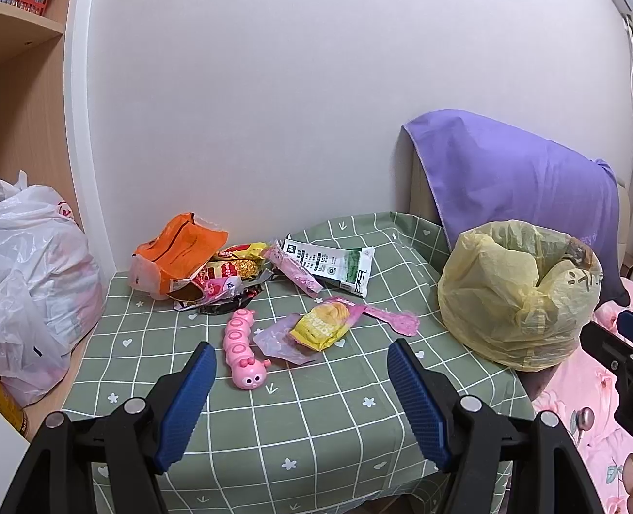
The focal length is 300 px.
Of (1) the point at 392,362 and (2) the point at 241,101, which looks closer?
(1) the point at 392,362

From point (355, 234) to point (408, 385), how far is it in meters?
0.456

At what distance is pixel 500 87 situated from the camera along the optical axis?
0.538m

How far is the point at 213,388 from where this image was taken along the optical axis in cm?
29.3

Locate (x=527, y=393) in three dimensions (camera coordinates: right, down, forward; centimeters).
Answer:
(33.6, 20.6, 34.4)

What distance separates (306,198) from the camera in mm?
552

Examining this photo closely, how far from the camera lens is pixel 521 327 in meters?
0.289

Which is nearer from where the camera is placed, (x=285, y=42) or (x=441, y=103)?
(x=285, y=42)

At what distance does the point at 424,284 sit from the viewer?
46.2 cm

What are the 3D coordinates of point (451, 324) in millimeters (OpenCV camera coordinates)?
(193, 93, 386)

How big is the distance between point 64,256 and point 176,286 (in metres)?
0.166

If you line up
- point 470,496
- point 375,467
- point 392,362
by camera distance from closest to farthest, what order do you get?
point 470,496
point 392,362
point 375,467

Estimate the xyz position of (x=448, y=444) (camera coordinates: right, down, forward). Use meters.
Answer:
(0.035, 0.047, 0.060)

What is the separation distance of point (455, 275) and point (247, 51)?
48.7cm

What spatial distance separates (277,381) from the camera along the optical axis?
0.313 m

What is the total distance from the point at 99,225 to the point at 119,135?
166 millimetres

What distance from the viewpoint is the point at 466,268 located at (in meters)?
0.403

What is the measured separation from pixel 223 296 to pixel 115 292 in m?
0.215

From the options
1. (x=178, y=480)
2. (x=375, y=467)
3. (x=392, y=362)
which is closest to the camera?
(x=392, y=362)

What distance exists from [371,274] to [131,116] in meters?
0.487

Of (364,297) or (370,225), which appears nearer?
(364,297)

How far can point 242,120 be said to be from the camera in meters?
0.454

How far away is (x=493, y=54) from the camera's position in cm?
49.2
